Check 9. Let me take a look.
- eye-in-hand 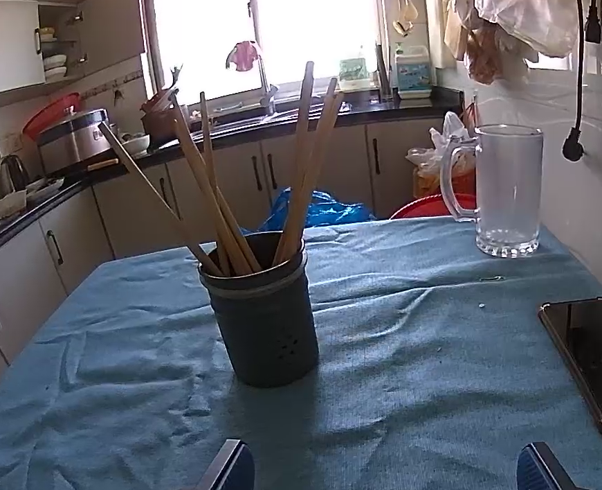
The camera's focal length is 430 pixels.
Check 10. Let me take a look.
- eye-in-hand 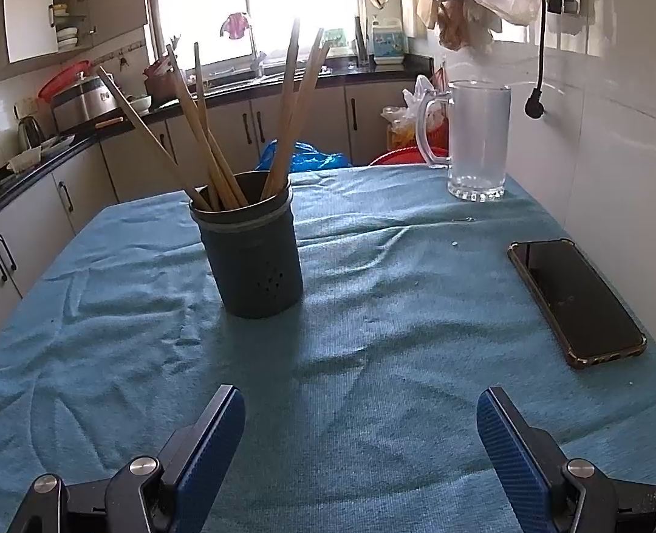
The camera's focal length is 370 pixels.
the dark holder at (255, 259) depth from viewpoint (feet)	0.9
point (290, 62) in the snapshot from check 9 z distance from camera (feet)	6.5
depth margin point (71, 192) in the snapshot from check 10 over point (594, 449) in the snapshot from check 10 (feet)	3.4
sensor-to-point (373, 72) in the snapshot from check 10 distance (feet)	4.2
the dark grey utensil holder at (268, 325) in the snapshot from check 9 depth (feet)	1.0
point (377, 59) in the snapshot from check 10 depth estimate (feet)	5.3
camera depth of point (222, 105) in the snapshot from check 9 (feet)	6.8
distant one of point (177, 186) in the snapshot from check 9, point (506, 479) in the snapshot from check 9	point (177, 186) in the snapshot from check 9
